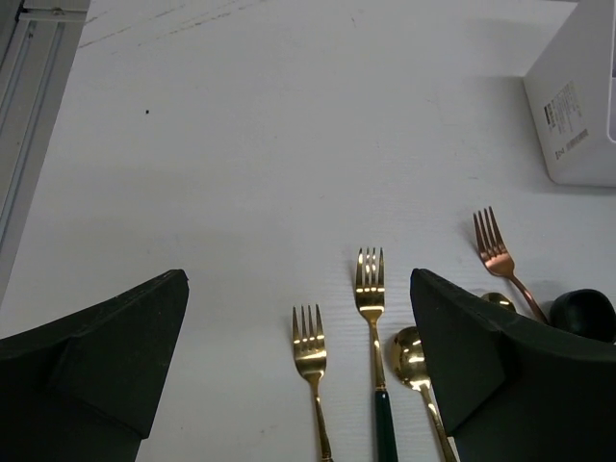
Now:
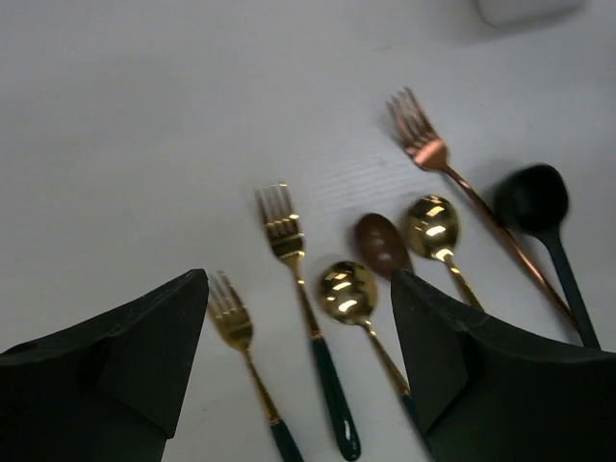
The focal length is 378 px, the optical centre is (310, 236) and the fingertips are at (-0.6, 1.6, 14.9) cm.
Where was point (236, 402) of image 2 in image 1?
[293, 431]
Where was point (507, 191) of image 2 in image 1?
[563, 307]
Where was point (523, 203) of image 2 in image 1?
[576, 321]
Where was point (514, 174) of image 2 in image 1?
[572, 293]
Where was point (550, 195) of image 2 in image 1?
[599, 319]
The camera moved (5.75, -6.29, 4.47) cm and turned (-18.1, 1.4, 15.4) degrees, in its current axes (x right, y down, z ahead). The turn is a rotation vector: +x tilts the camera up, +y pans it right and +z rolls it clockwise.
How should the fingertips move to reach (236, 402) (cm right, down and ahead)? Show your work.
In image 1: (293, 431)
Lens distortion: small
Corrected for the turn = (293, 431) rotated by (18.1, -1.4, -15.4) degrees = (318, 297)
Disparity in y = 297 - 402 = -105 px
Pixels from centre = 297 - 236 = 61 px
Depth = (focal length * move down - pixels from centre * move ahead) / disparity = (378 * (-6.29) - 61 * 4.47) / (-105) = (-2377.62 - 272.67) / (-105) = -2650.29 / (-105) = 25.2 cm
Right of the camera = (x - centre x) * depth / focal length = (236 - 310) * 25.2 / 378 = -4.9 cm
Down from the camera = (y - centre y) * depth / focal length = (402 - 236) * 25.2 / 378 = 11.1 cm
From the fingertips = (right, down, depth) - fingertips = (-4.9, 11.1, 25.2) - (-0.6, 1.6, 14.9) = (-4.3, 9.5, 10.3) cm
Between the fingers? no
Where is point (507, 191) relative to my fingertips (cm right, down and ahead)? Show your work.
In image 1: (563, 307)
Lens distortion: small
Corrected for the turn = (563, 307) rotated by (18.1, -1.4, -15.4) degrees = (548, 119)
Disparity in y = 119 - 191 = -72 px
Pixels from centre = 119 - 236 = -117 px
Depth = (focal length * move down - pixels from centre * move ahead) / disparity = (378 * (-6.29) - (-117) * 4.47) / (-72) = (-2377.62 - (-522.99)) / (-72) = -1854.63 / (-72) = 25.8 cm
Right of the camera: about 13.6 cm
Down from the camera: about -3.1 cm
From the fingertips = (right, down, depth) - fingertips = (13.6, -3.1, 25.8) - (-0.6, 1.6, 14.9) = (14.2, -4.7, 10.9) cm
Between the fingers? no
